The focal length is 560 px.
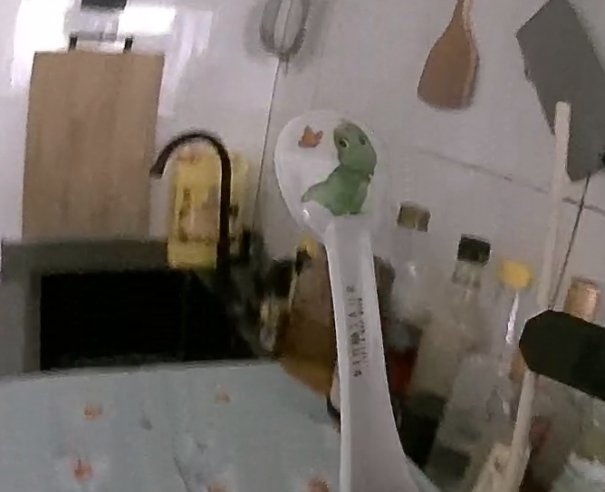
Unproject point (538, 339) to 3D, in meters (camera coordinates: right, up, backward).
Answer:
(0.072, -0.026, -0.159)

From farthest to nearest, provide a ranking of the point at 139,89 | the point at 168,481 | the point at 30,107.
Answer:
1. the point at 139,89
2. the point at 30,107
3. the point at 168,481

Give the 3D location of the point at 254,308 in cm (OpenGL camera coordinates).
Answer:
(-7.8, -10.2, -92.1)

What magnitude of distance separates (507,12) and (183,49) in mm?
680

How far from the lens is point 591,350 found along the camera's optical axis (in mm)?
144

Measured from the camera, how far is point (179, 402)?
624 millimetres

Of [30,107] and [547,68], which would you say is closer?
[547,68]

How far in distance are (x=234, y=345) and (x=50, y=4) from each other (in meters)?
0.737

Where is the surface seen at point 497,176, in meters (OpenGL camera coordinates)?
(0.205, 0.081, -0.575)

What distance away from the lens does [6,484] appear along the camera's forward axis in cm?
43.6

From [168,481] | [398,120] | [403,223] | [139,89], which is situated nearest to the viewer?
[168,481]

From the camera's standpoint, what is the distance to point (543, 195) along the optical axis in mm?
514

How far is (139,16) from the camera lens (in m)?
1.000

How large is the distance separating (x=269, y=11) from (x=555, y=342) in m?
0.996

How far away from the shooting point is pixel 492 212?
578 mm

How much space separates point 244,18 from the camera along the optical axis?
108.1cm

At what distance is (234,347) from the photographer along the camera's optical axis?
2.845 feet

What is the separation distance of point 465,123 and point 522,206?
0.135m

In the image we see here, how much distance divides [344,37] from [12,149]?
64.3cm

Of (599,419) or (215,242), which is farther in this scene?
(215,242)

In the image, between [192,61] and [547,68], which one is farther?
[192,61]

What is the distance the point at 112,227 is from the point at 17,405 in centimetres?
57.2

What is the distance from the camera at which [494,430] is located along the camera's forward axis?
41.4 cm
